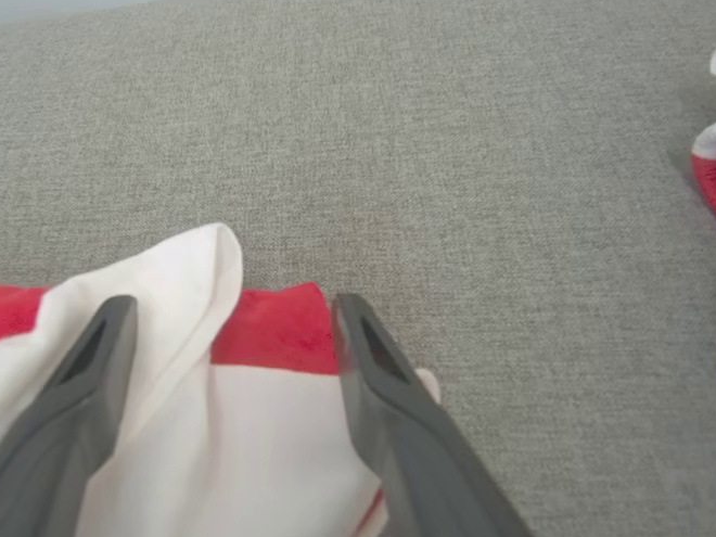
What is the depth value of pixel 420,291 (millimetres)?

about 143 mm

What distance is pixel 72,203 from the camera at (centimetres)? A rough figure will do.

about 16 cm

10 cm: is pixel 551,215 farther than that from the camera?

yes

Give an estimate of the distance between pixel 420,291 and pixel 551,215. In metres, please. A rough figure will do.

about 0.04 m

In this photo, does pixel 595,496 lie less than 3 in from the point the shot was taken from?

no

